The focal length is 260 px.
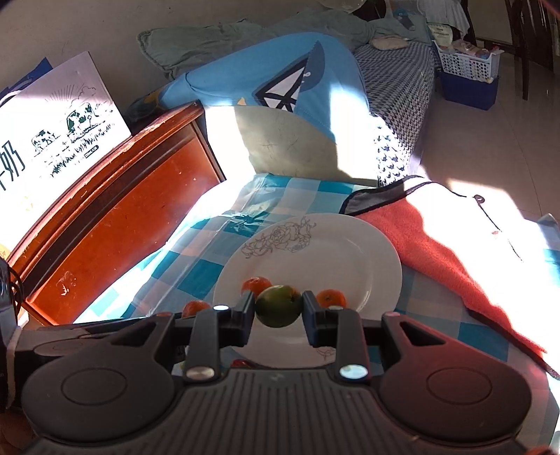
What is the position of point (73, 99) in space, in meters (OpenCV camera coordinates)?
(-0.335, -0.224, 0.287)

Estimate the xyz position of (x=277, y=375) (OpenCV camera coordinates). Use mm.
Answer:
(0, 33, 56)

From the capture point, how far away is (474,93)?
40.66 inches

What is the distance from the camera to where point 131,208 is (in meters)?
0.383

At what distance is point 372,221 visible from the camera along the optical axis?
29.6cm

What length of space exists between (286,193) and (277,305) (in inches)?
12.01

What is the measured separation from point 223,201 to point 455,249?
0.383 metres

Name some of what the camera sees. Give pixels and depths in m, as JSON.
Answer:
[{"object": "orange towel", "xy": [438, 242], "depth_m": 0.235}, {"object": "green fruit", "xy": [279, 305], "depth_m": 0.133}]

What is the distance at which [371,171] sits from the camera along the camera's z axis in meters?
0.381

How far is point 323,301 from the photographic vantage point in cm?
21.9

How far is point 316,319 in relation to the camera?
0.099 metres

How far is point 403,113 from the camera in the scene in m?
0.551

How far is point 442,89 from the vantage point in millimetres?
1217

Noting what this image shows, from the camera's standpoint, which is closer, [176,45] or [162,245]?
[162,245]

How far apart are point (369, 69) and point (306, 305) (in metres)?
0.984

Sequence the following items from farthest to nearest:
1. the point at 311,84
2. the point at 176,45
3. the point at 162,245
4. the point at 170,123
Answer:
1. the point at 176,45
2. the point at 162,245
3. the point at 170,123
4. the point at 311,84

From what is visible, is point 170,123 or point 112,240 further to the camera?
point 170,123

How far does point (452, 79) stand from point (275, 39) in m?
1.481
